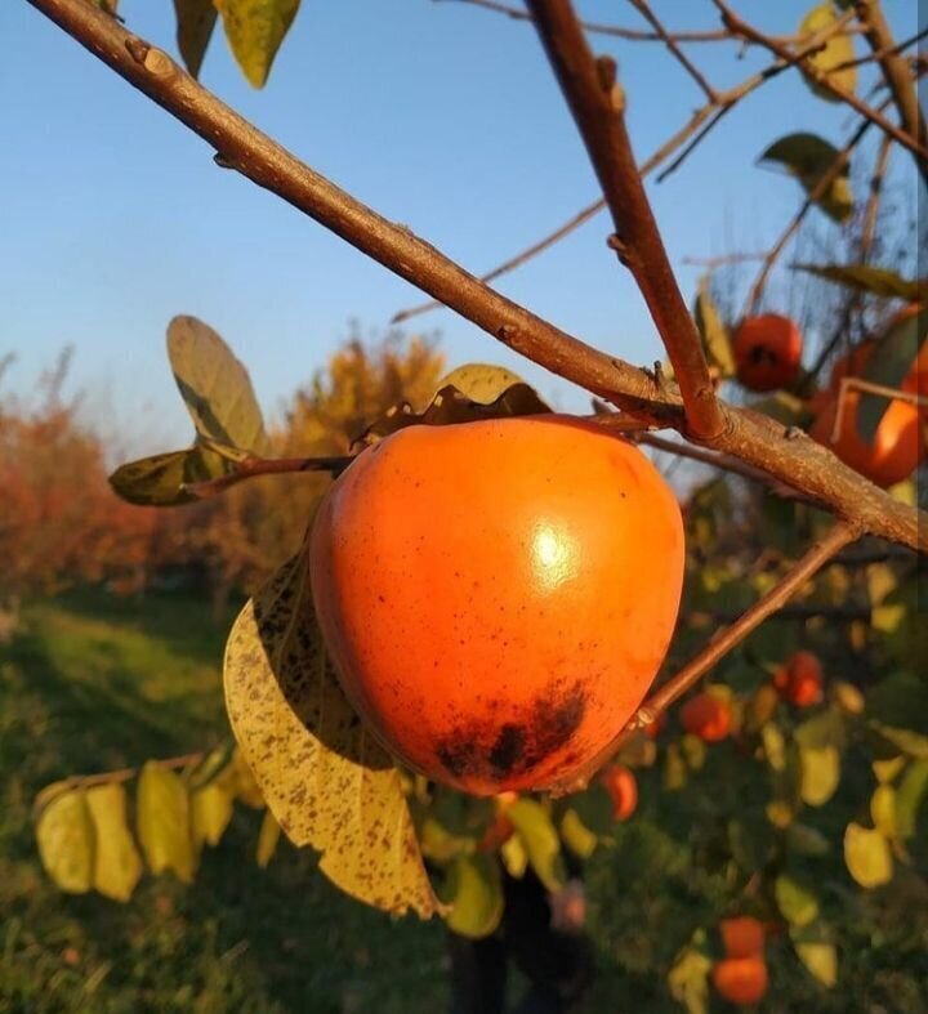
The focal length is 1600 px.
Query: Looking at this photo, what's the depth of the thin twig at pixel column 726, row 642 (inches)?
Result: 12.6 inches.
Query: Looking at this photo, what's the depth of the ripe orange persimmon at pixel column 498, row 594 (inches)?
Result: 11.8 inches.
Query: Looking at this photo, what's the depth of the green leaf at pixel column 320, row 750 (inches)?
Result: 14.1 inches.
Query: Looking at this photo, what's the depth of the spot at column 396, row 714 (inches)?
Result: 12.3 inches.
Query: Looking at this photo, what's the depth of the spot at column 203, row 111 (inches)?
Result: 10.3 inches.
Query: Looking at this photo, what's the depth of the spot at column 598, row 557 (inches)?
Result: 11.9 inches.
